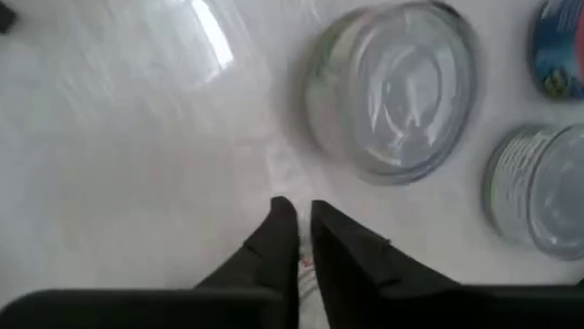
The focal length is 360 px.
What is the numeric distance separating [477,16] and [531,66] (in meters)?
0.05

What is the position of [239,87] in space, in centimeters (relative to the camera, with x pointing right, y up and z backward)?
(-2.8, 4.0, -18.3)

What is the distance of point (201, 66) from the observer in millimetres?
176

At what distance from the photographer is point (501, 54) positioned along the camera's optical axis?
9.18 inches

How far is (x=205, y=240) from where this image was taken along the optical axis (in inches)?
7.23

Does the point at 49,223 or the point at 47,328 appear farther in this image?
the point at 49,223

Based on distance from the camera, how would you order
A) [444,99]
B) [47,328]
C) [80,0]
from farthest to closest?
[444,99]
[80,0]
[47,328]

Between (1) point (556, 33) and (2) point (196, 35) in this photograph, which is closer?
(2) point (196, 35)

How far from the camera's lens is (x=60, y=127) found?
0.16 meters

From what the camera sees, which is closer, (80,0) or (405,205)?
(80,0)

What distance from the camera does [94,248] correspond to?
0.551 feet

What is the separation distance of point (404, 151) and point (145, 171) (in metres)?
0.14

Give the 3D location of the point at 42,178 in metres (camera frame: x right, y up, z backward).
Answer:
(-0.117, -0.006, -0.159)

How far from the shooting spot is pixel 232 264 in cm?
6.5

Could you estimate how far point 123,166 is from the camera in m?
0.17

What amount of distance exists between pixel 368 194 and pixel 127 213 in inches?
5.22

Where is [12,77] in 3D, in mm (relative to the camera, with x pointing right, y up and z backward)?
(-127, 39, -151)

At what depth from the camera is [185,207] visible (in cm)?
17.9

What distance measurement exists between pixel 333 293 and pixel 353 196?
0.12 meters

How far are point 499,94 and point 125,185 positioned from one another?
23.4cm

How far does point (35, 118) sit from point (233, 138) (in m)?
0.09

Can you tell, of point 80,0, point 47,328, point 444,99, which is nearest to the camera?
point 47,328

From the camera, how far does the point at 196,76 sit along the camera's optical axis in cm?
17.6
